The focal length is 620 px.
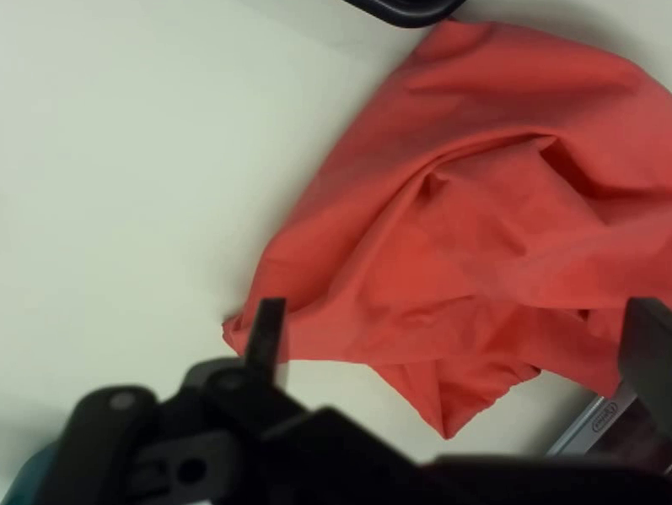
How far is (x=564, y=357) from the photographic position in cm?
43.4

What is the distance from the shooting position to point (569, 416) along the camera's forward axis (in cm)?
51.4

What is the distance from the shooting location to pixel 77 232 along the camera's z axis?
1.394 ft

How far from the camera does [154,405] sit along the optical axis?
11.0 centimetres

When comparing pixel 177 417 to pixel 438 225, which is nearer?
pixel 177 417

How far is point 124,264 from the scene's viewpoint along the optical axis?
43.6cm

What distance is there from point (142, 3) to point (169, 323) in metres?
0.219

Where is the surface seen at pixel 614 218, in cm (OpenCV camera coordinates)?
(15.5, -1.9, 34.6)

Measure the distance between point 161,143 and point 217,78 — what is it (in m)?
0.056

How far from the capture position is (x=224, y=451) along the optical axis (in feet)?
0.368

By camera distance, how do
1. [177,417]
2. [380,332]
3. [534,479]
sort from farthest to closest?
1. [380,332]
2. [177,417]
3. [534,479]

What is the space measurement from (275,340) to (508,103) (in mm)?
253

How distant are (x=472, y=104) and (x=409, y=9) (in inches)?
2.63

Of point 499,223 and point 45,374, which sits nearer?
point 499,223

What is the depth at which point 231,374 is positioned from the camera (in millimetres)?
117

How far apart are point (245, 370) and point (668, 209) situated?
325 millimetres

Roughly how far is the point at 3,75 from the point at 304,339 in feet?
0.813

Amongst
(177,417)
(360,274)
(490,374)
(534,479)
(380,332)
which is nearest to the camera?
(534,479)

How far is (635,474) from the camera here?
0.095 metres

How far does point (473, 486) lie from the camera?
8.8 cm

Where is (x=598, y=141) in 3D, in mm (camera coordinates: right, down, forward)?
(139, -59, 328)

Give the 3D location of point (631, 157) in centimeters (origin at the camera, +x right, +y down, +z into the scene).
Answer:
(16.6, -5.3, 34.7)
